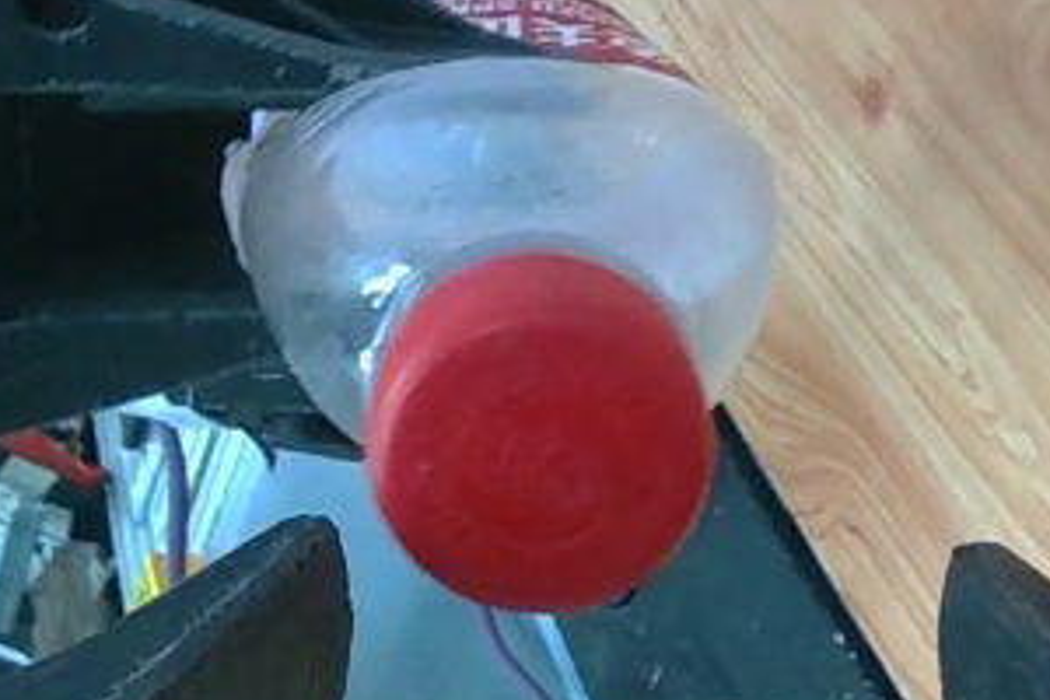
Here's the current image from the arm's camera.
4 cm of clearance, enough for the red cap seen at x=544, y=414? yes
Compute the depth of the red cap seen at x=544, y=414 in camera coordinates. roughly 12.9 cm
